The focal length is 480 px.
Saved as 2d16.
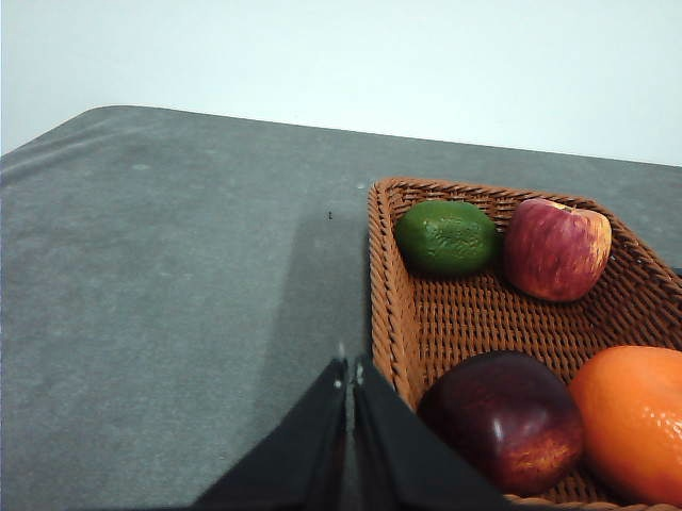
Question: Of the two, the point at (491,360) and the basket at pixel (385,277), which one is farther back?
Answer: the basket at pixel (385,277)

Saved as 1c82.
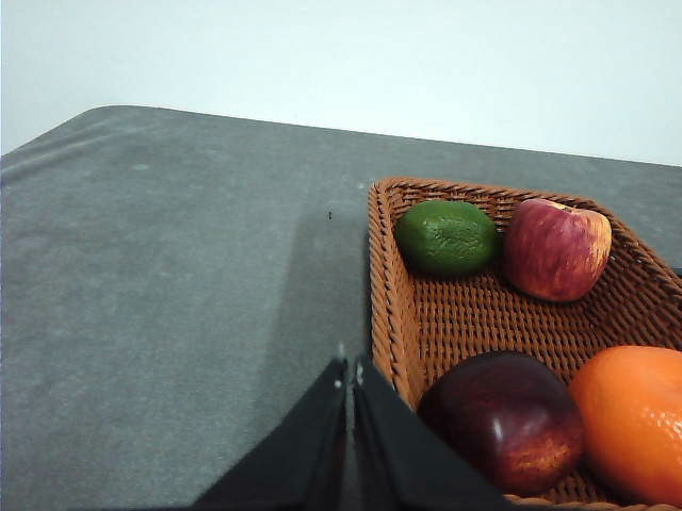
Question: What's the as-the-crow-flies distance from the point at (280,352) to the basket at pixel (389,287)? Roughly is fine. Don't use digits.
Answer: eighty-seven millimetres

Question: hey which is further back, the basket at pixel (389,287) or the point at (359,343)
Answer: the point at (359,343)

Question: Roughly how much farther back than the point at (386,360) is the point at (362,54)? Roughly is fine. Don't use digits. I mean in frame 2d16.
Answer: four hundred fifty-one millimetres

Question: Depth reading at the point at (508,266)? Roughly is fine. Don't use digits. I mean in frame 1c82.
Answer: three hundred sixty millimetres

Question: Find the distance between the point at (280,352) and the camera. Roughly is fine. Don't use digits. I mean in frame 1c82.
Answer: three hundred three millimetres

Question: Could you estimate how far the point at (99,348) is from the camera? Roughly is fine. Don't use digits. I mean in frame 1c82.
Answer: two hundred eighty-eight millimetres

